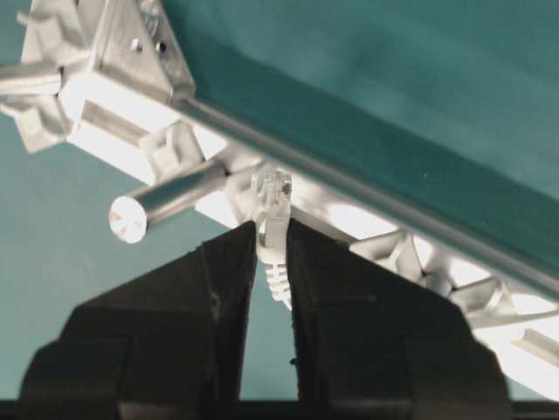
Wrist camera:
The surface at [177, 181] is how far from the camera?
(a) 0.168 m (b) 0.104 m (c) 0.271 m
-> a
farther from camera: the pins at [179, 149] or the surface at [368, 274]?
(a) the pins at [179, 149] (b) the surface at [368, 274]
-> a
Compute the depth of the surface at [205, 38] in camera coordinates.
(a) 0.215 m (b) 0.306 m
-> a
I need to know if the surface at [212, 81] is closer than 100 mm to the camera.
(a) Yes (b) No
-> b
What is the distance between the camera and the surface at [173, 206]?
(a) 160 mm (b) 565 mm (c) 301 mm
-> a
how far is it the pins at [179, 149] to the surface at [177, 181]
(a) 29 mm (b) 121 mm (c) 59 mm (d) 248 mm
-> a
